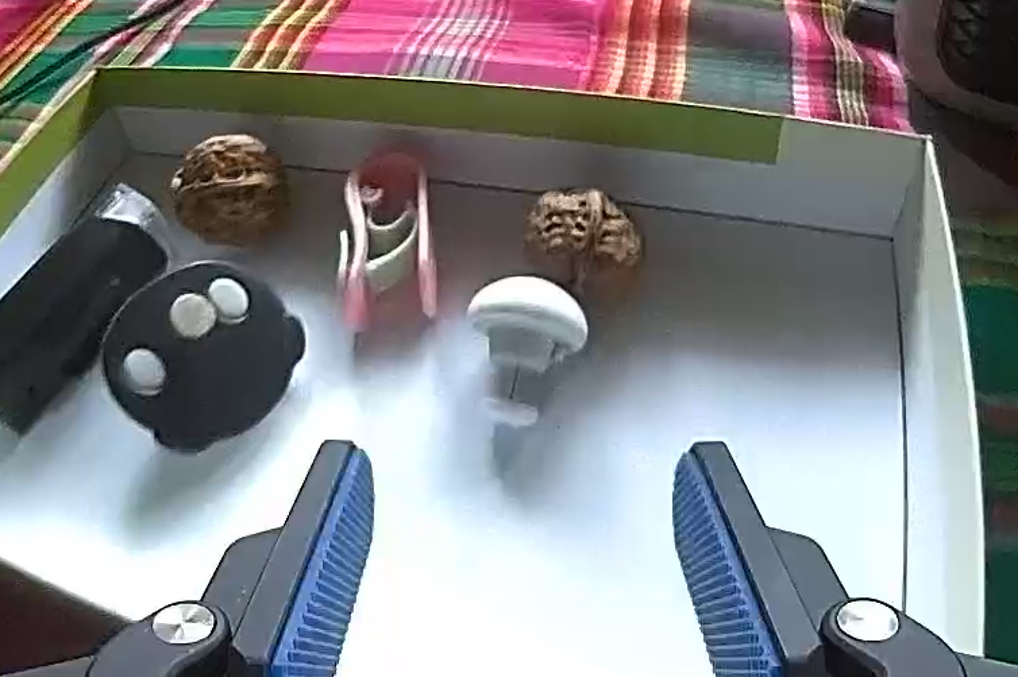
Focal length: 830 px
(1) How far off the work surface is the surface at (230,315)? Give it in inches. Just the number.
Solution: 0.8
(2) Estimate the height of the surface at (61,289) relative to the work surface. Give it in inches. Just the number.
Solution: 1.0
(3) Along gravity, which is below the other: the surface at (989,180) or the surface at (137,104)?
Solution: surface at (989,180)
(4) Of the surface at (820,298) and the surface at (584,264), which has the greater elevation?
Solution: surface at (584,264)
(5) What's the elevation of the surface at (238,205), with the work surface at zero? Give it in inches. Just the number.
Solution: 0.8
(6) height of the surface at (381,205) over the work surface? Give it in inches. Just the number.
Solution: 0.6
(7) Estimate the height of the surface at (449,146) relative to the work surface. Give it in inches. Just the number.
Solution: 0.6
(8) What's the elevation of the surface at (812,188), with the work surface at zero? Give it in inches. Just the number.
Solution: 0.6
